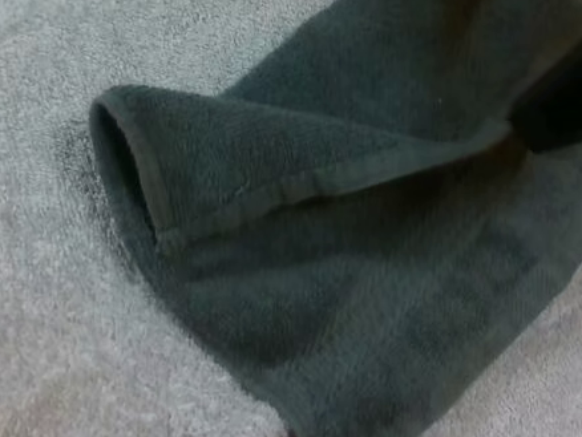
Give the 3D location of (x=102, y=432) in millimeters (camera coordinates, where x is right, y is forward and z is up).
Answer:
(-72, 318, -82)

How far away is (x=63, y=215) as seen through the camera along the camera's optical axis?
0.34m

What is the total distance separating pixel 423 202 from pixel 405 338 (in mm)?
66

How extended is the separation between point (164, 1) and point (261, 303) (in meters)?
0.15

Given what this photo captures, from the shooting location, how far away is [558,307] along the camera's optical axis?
38.5 centimetres

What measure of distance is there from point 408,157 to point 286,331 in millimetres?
101

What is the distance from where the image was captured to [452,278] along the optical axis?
1.217 feet

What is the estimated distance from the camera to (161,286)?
340 mm

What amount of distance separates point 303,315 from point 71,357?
0.10m

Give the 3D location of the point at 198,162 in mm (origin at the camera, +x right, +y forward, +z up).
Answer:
(-39, 347, 24)

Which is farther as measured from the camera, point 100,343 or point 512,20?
point 512,20

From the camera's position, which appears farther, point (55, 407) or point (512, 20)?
point (512, 20)

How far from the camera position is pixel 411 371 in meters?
0.35

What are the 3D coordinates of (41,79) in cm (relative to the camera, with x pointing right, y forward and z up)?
(-10.9, 36.1, 6.1)

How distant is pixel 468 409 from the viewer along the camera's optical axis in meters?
0.36

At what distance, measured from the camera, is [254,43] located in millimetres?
392

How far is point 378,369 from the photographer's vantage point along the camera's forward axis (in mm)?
348

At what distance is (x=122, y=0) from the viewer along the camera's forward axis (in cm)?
38.3

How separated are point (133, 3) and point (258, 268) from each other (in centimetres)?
14.1

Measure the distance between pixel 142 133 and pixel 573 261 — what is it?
0.699 feet
